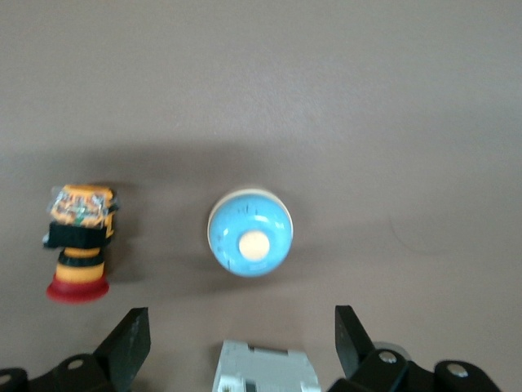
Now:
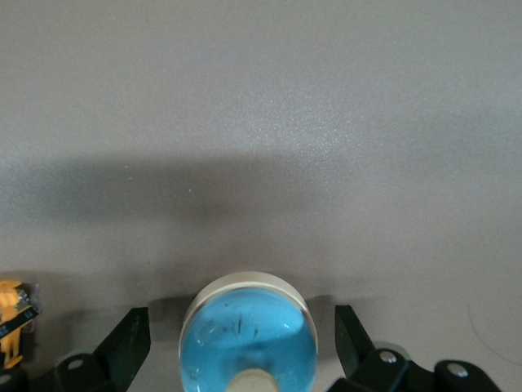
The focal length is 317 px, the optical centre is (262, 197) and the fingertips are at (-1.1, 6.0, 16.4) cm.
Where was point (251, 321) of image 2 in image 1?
[254, 207]
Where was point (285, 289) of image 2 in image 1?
[273, 197]
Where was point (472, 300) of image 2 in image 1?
[394, 209]
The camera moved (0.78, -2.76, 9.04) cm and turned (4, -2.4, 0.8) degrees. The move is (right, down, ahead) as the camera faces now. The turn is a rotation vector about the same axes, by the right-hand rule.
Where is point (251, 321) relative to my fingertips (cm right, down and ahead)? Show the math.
In image 1: (254, 207)
Lens distortion: small
Without the rotation = (254, 207) rotated by (-4, 2.4, -0.8) degrees = (268, 229)
Shift in y = 229 − 321 = -92 px
Pixels from centre = 229 − 197 = 32 px
Depth = (focal length × move down − pixels from centre × move ahead) / shift = (317 × (-2.76) − 32 × 9.04) / (-92) = (-874.92 − 289.28) / (-92) = -1164.2 / (-92) = 12.7 cm
Right of the camera = (x − centre x) × depth / focal length = (251 − 262) × 12.7 / 317 = -0.4 cm
Down from the camera = (y − centre y) × depth / focal length = (321 − 197) × 12.7 / 317 = 5.0 cm
From the fingertips = (right, down, depth) − fingertips = (-0.4, 5.0, 12.7) − (-1.1, 6.0, 16.4) = (0.7, -1.0, -3.7) cm
If I closed now, would that point be between the fingertips? maybe
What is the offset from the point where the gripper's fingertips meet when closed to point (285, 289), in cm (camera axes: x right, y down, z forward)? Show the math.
In image 1: (273, 197)
Lens distortion: small
Without the rotation = (273, 197) rotated by (-4, 2.4, -0.8) degrees = (287, 219)
Shift in y = 219 − 289 = -70 px
Pixels from centre = 219 − 197 = 22 px
Depth = (focal length × move down − pixels from centre × move ahead) / shift = (317 × (-2.76) − 22 × 9.04) / (-70) = (-874.92 − 198.88) / (-70) = -1073.8 / (-70) = 15.3 cm
Right of the camera = (x − centre x) × depth / focal length = (285 − 262) × 15.3 / 317 = 1.1 cm
Down from the camera = (y − centre y) × depth / focal length = (289 − 197) × 15.3 / 317 = 4.4 cm
From the fingertips = (right, down, depth) − fingertips = (1.1, 4.4, 15.3) − (-1.1, 6.0, 16.4) = (2.2, -1.6, -1.1) cm
If I closed now, would that point be between the fingertips? maybe
